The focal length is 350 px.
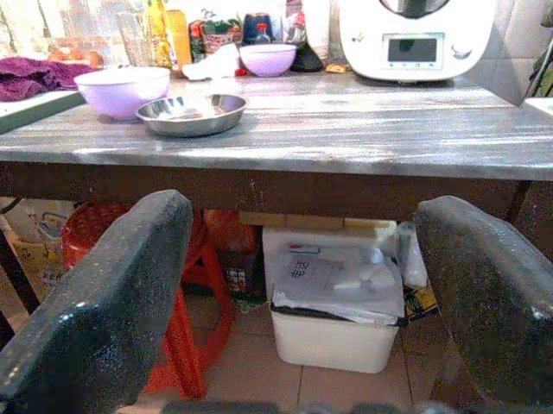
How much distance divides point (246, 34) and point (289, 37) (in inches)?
4.37

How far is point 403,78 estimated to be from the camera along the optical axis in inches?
26.74

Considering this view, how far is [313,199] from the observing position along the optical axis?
45.0 cm

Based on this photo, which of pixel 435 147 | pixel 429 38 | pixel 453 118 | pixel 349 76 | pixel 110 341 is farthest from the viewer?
pixel 349 76

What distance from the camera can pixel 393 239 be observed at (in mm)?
956

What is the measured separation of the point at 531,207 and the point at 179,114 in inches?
19.05

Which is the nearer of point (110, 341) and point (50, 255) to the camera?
point (110, 341)

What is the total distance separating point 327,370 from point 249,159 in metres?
0.759

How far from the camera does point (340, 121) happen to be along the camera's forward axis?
1.660 feet

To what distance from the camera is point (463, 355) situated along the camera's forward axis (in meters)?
0.078

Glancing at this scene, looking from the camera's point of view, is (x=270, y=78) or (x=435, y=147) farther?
(x=270, y=78)

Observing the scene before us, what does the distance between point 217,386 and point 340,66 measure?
88.1 centimetres

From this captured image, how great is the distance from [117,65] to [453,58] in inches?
32.36

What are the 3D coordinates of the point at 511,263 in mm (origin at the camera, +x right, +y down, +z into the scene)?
(44, 12, 65)

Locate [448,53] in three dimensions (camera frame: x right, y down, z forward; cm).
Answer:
(33.1, -28.4, 66.8)

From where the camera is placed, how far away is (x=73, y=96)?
658mm

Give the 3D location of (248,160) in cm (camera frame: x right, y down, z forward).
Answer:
(-3.1, -4.7, 40.2)

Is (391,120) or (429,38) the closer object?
(391,120)

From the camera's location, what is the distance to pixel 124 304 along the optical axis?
63mm

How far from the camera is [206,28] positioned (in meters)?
0.855

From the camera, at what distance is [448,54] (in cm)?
66.7

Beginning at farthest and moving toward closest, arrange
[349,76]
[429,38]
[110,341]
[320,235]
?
1. [320,235]
2. [349,76]
3. [429,38]
4. [110,341]

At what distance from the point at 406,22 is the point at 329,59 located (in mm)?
258
